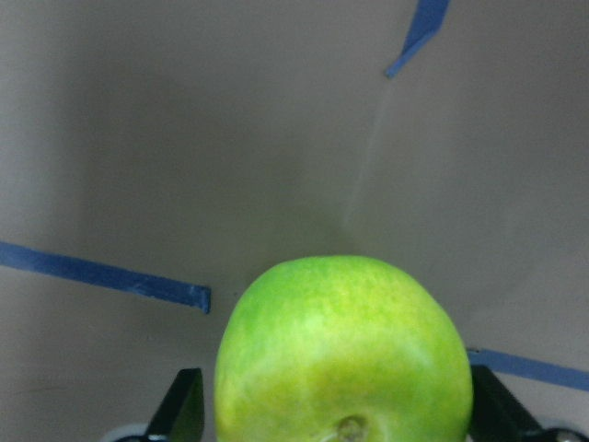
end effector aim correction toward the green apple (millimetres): 0 right, 25 up
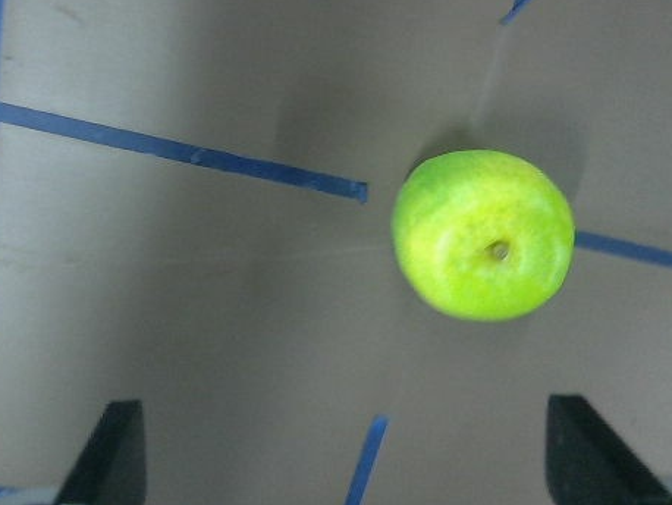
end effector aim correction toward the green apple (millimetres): 78 right, 14 up
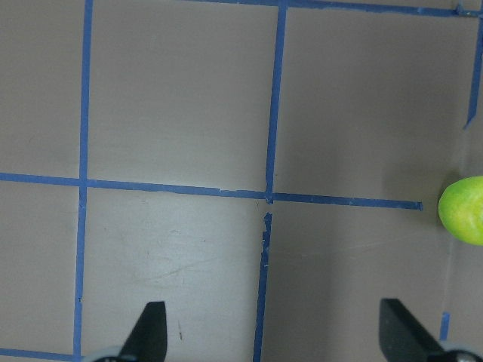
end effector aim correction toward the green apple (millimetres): 230 right, 3 up
